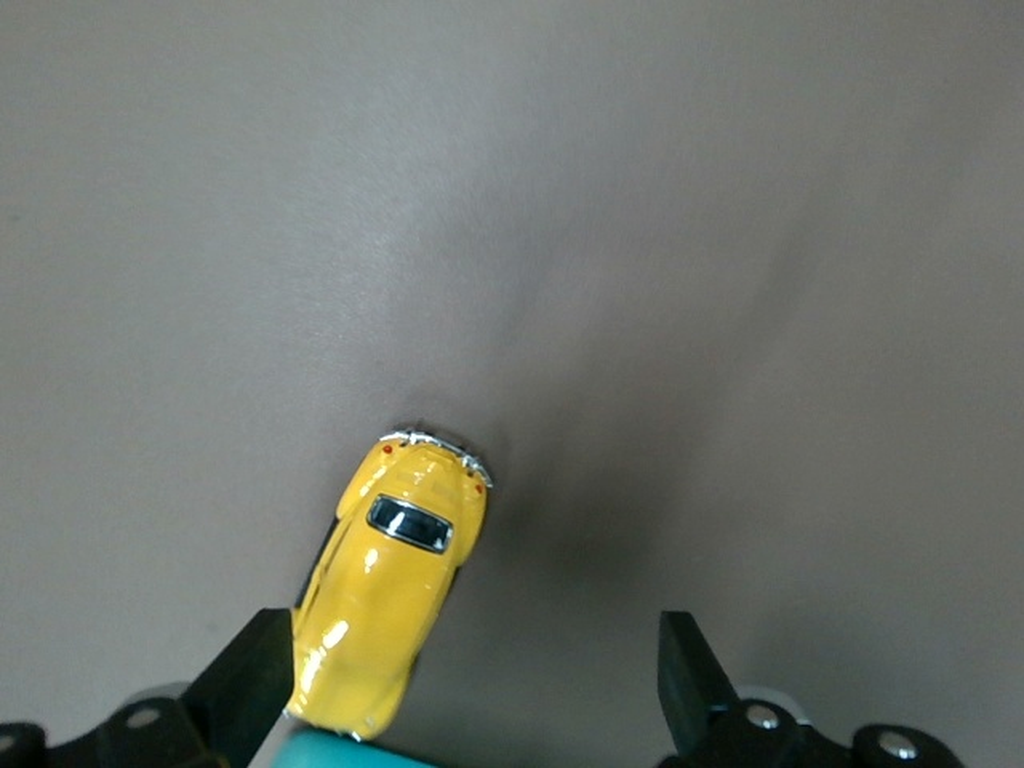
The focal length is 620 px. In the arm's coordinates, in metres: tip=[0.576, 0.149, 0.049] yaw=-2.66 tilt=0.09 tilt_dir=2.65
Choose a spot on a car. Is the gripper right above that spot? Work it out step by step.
Car: at (389, 580)
Where the gripper would land: (479, 540)
Error right in the image ≈ -0.026 m
Error up in the image ≈ 0.004 m
Image right, in the arm's axes = (cos(yaw), sin(yaw)) = (cos(-2.66), sin(-2.66)) = (-0.886, -0.463)
Image up, in the arm's axes = (-sin(yaw), cos(yaw)) = (0.463, -0.886)
Move = error right × image right + error up × image up = -0.026 × (-0.886, -0.463) + 0.004 × (0.463, -0.886) = (0.025, 0.008) m
Target = tip + move = (0.576, 0.149) + (0.025, 0.008) = (0.601, 0.157) m
Length of the move = √(0.025² + 0.008²) = 0.026 m
Lined up (within 0.02 m)? 0.026 ≥ 0.02, so no
